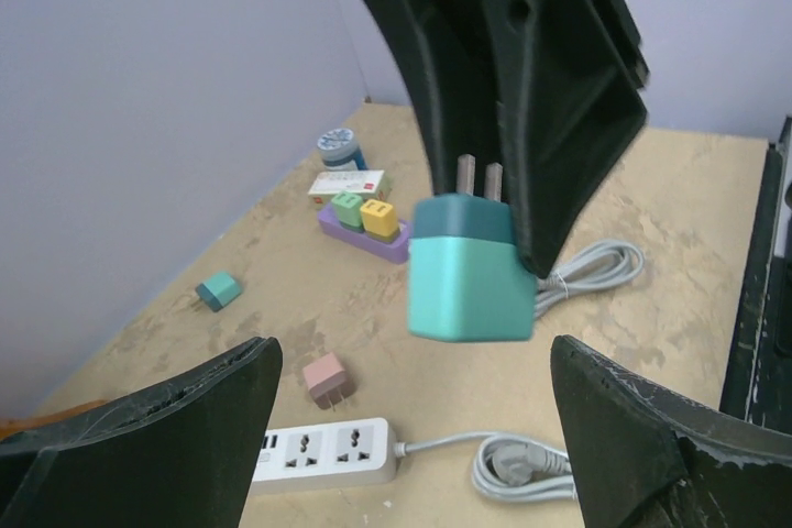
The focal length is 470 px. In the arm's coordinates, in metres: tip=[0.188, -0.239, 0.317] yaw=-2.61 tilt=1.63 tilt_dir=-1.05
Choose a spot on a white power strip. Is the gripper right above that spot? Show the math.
White power strip: at (326, 455)
Going straight down, the gripper lands at: (413, 348)
Error right in the picture ≈ -0.158 m
Error up in the picture ≈ 0.096 m (measured parallel to the ground, though from here the point appears below the landing spot)
Picture right, in the arm's axes = (cos(yaw), sin(yaw)) = (cos(-2.61), sin(-2.61)) = (-0.862, -0.507)
Picture up, in the arm's axes = (-sin(yaw), cos(yaw)) = (0.507, -0.862)
Move = error right · picture right + error up · picture up = -0.158 · (-0.862, -0.507) + 0.096 · (0.507, -0.862) = (0.185, -0.003) m
New position = tip + move = (0.188, -0.239) + (0.185, -0.003) = (0.373, -0.242) m
Distance to move = √(0.185² + (-0.003)²) = 0.185 m
Lined up (within 0.02 m)? 0.185 ≥ 0.02, so no
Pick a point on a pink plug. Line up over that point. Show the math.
Pink plug: at (329, 382)
Going straight down, the gripper lands at: (413, 348)
Error right in the picture ≈ -0.169 m
Error up in the picture ≈ 0.176 m (measured parallel to the ground, though from here the point appears below the landing spot)
Picture right, in the arm's axes = (cos(yaw), sin(yaw)) = (cos(-2.61), sin(-2.61)) = (-0.862, -0.507)
Picture up, in the arm's axes = (-sin(yaw), cos(yaw)) = (0.507, -0.862)
Move = error right · picture right + error up · picture up = -0.169 · (-0.862, -0.507) + 0.176 · (0.507, -0.862) = (0.235, -0.066) m
New position = tip + move = (0.188, -0.239) + (0.235, -0.066) = (0.423, -0.305) m
Distance to move = √(0.235² + (-0.066)²) = 0.244 m
Lined up already (within 0.02 m)? 0.244 ≥ 0.02, so no
